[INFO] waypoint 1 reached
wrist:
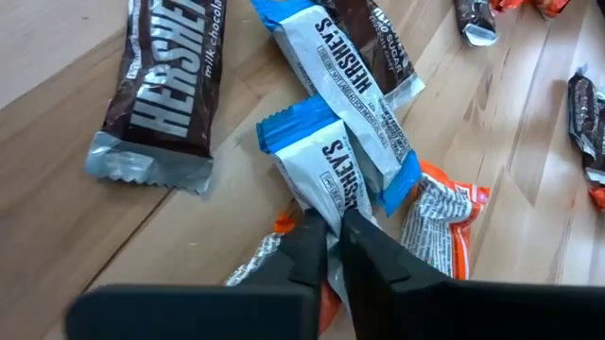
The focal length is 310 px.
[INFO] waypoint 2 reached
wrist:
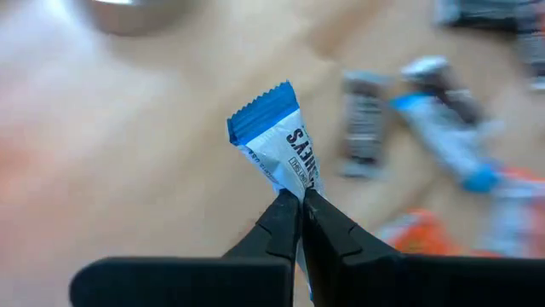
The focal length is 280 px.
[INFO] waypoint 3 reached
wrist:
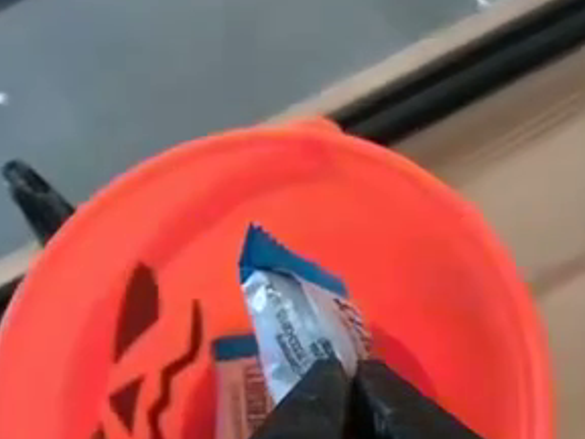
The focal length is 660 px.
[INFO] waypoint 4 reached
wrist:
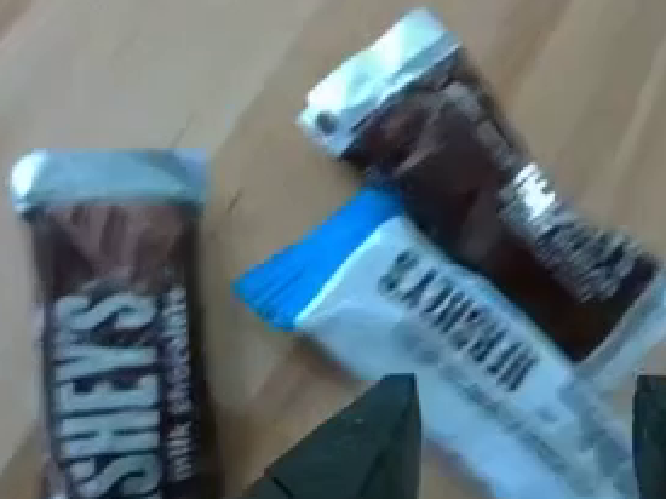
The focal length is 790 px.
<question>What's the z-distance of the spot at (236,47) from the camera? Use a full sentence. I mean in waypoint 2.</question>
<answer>The picture puts the spot at (236,47) at a depth of 9.6 inches.</answer>
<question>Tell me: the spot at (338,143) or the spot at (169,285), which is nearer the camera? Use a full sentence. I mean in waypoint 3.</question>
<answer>Of the spot at (338,143) and the spot at (169,285), the lower depth value goes to the spot at (338,143).</answer>
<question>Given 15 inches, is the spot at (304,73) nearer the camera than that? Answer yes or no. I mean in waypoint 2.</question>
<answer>Yes</answer>
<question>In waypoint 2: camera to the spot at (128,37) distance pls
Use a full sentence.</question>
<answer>Relative to the camera, the spot at (128,37) sits at a depth of 9.5 inches.</answer>
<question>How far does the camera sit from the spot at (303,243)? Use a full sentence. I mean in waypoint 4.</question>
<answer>Looking through the camera, the spot at (303,243) is about 5.7 inches away.</answer>
